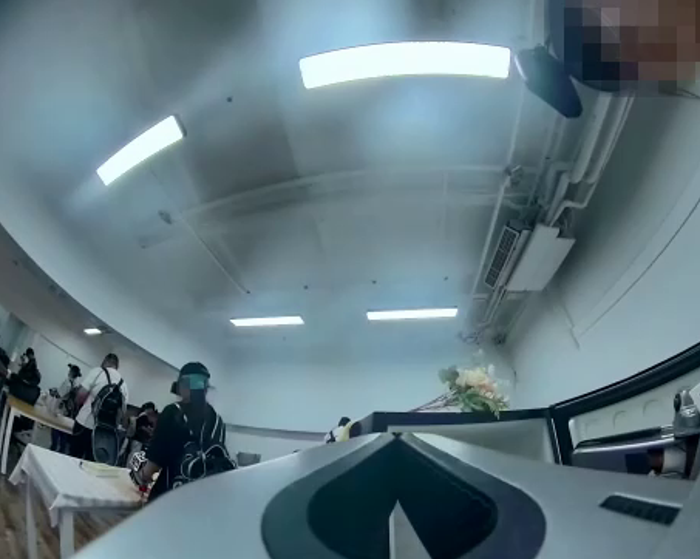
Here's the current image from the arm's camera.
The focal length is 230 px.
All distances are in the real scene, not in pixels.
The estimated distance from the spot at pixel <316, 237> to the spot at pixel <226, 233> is 4.0 feet.
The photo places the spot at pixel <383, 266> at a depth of 10.7 feet.
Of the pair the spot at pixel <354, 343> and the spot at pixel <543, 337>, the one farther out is the spot at pixel <354, 343>.
